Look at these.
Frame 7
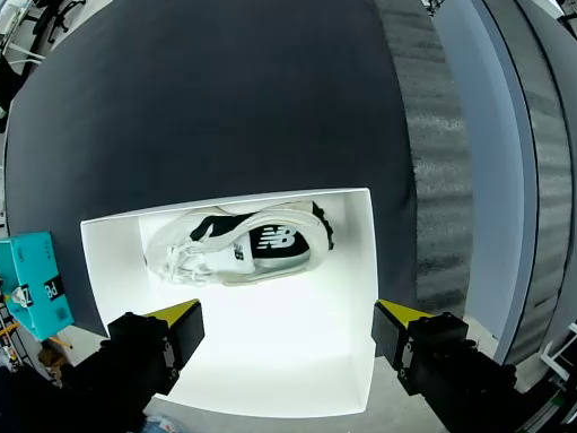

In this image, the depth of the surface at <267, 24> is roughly 325 mm.
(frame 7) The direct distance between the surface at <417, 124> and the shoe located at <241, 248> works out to 327 mm.
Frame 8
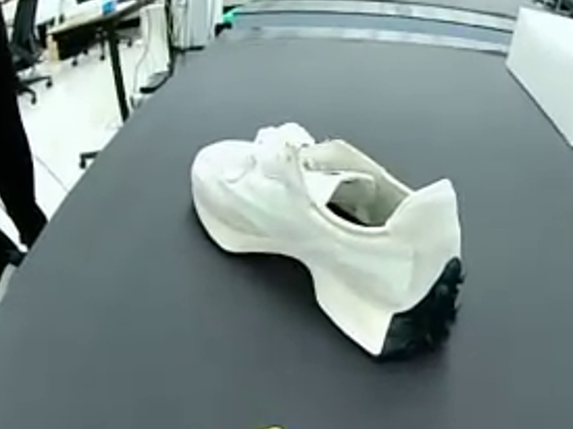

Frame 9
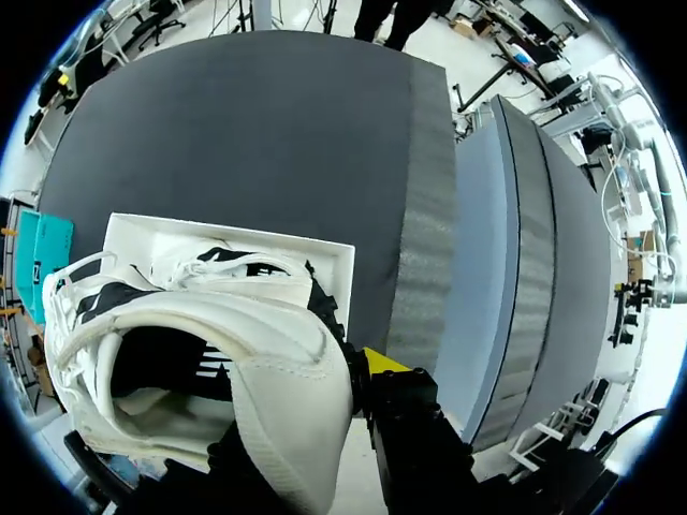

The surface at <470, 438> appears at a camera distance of 452 mm.
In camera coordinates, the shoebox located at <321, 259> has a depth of 386 mm.
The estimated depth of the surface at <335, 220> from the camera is 396 mm.
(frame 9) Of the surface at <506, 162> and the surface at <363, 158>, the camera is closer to the surface at <363, 158>.
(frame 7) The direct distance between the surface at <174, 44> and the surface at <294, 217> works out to 419 mm.
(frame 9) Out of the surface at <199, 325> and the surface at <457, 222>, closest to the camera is the surface at <199, 325>.
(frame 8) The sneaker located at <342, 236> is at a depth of 277 mm.
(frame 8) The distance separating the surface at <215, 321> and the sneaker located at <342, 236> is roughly 130 mm.
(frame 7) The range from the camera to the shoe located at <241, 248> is 291 mm.
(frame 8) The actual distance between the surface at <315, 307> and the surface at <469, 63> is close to 713 mm.
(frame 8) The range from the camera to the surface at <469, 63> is 824 mm.
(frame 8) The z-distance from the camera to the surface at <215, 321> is 337 mm.
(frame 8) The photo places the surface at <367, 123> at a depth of 591 mm.
